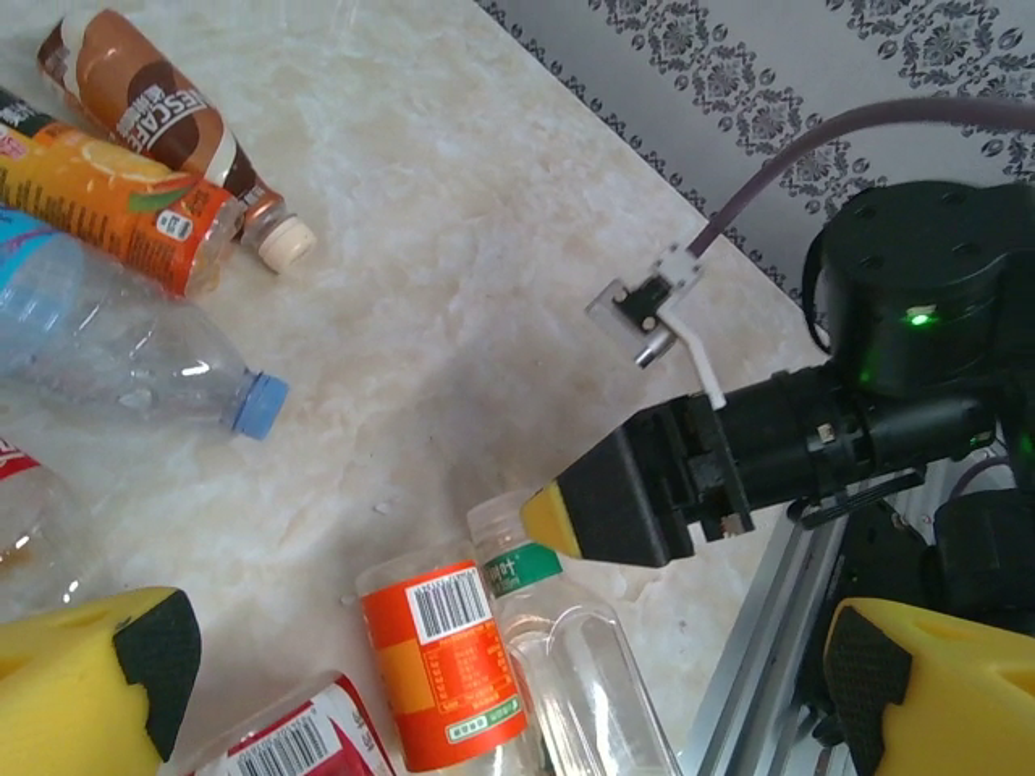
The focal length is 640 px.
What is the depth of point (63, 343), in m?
0.260
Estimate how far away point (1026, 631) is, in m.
0.340
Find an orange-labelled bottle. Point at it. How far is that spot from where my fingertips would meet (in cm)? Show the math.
Where the fingertips would meet: pixel (512, 625), depth ~ 9.4 cm
Orange-labelled bottle: pixel (445, 663), depth ~ 26.3 cm
Ahead = object depth - fingertip depth = 26.3 - 9.4 = 16.9 cm
Right of the fingertips ~ -2.6 cm
Down from the fingertips ~ 7.8 cm
Total distance = sqrt(ahead**2 + right**2 + down**2) = sqrt(16.9**2 + (-2.6)**2 + 7.8**2) = 18.8 cm
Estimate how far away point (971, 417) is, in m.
0.251
